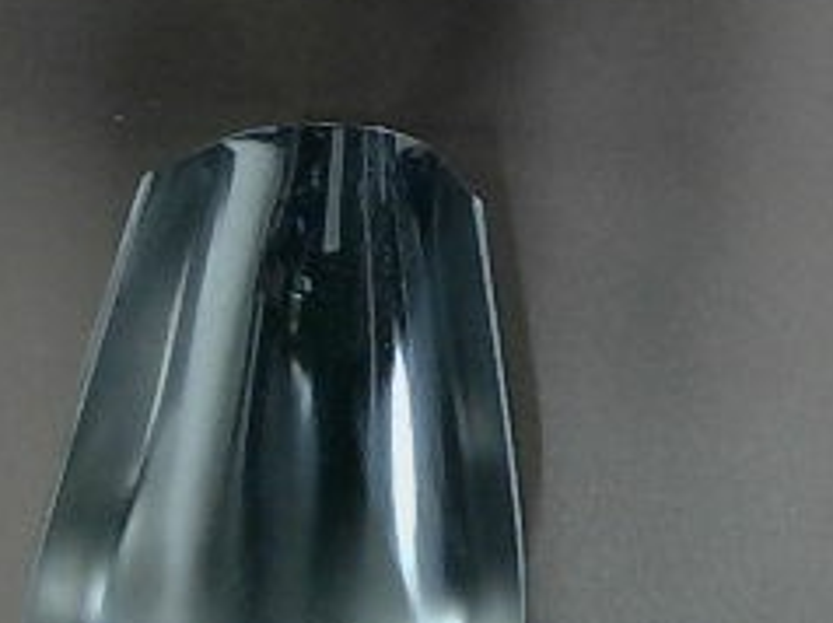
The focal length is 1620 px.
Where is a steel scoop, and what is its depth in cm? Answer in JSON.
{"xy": [281, 582], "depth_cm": 31.9}
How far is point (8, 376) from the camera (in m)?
0.351
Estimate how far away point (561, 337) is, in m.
0.344
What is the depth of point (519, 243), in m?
0.343
